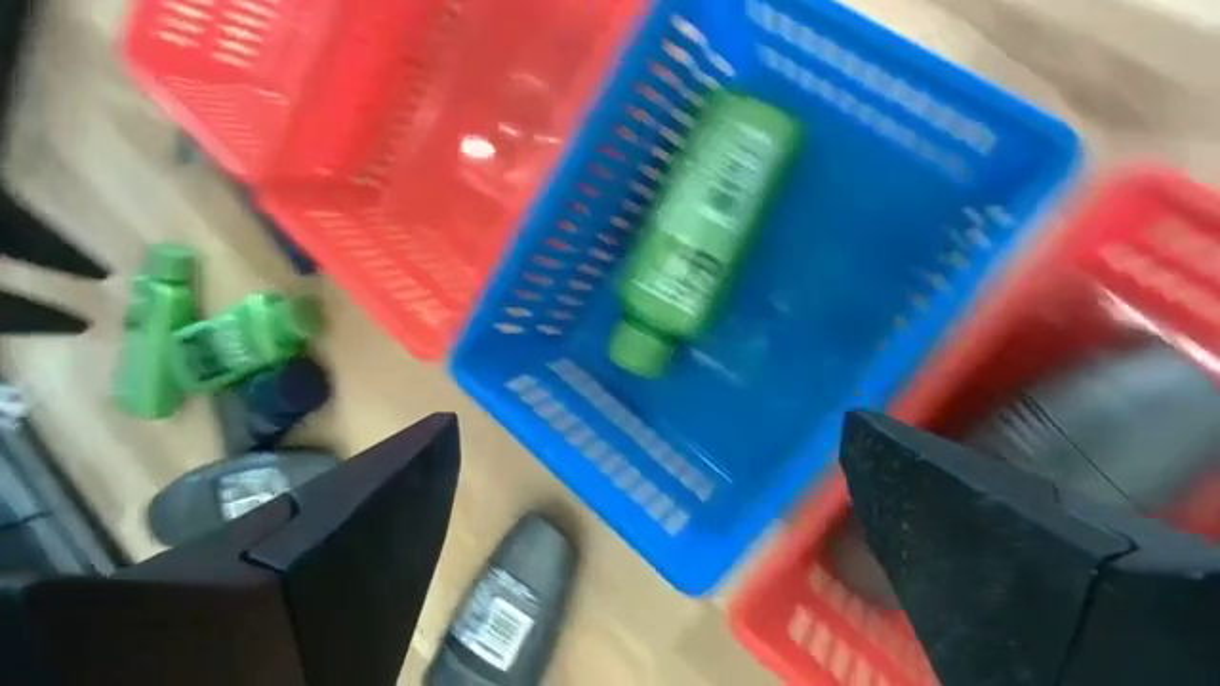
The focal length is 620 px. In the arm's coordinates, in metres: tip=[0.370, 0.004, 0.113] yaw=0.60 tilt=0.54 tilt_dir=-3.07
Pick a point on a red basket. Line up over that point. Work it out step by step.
Red basket: pixel (1133, 254)
Going straight down, the gripper lands at: (800, 364)
Gap right in the picture ~ 0.086 m
Gap up in the picture ~ 0.037 m
Picture right, in the arm's axes = (cos(yaw), sin(yaw)) = (cos(0.60), sin(0.60)) = (0.825, 0.565)
Picture up, in the arm's axes = (-sin(yaw), cos(yaw)) = (-0.565, 0.825)
Move = gap right * picture right + gap up * picture up = 0.086 * (0.825, 0.565) + 0.037 * (-0.565, 0.825) = (0.050, 0.079) m
Target = tip + move = (0.370, 0.004) + (0.050, 0.079) = (0.420, 0.083) m
Distance to move = sqrt(0.050**2 + 0.079**2) = 0.093 m
Lined up to begin with (within 0.02 m)? 0.093 >= 0.02, so no
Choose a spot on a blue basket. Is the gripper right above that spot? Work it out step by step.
Blue basket: pixel (689, 450)
Going straight down, the gripper lands at: (800, 364)
Gap right in the picture ~ -0.039 m
Gap up in the picture ~ -0.034 m
Picture right, in the arm's axes = (cos(yaw), sin(yaw)) = (cos(0.60), sin(0.60)) = (0.825, 0.565)
Picture up, in the arm's axes = (-sin(yaw), cos(yaw)) = (-0.565, 0.825)
Move = gap right * picture right + gap up * picture up = -0.039 * (0.825, 0.565) + (-0.034) * (-0.565, 0.825) = (-0.013, -0.050) m
Target = tip + move = (0.370, 0.004) + (-0.013, -0.050) = (0.357, -0.046) m
Distance to move = sqrt((-0.013)**2 + (-0.050)**2) = 0.052 m
Lined up (within 0.02 m)? 0.052 >= 0.02, so no
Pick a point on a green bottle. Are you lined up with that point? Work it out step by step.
Green bottle: pixel (727, 174)
Going straight down, the gripper lands at: (800, 364)
Gap right in the picture ~ -0.019 m
Gap up in the picture ~ 0.063 m
Picture right, in the arm's axes = (cos(yaw), sin(yaw)) = (cos(0.60), sin(0.60)) = (0.825, 0.565)
Picture up, in the arm's axes = (-sin(yaw), cos(yaw)) = (-0.565, 0.825)
Move = gap right * picture right + gap up * picture up = -0.019 * (0.825, 0.565) + 0.063 * (-0.565, 0.825) = (-0.051, 0.041) m
Target = tip + move = (0.370, 0.004) + (-0.051, 0.041) = (0.319, 0.045) m
Distance to move = sqrt((-0.051)**2 + 0.041**2) = 0.065 m
Lined up (within 0.02 m)? 0.065 >= 0.02, so no
